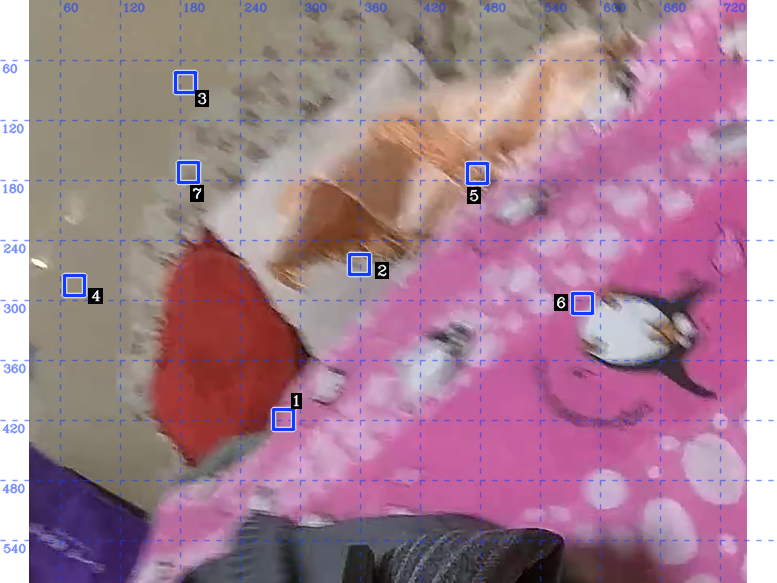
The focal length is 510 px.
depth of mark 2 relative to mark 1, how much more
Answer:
Approximately 16.7cm
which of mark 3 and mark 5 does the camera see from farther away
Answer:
Mark 3
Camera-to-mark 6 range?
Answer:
Approximately 20.2cm
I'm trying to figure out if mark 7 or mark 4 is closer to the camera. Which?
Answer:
Mark 7
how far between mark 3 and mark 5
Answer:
Approximately 81.4cm
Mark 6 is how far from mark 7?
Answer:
Approximately 77.8cm
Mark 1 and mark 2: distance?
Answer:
Approximately 23.0cm
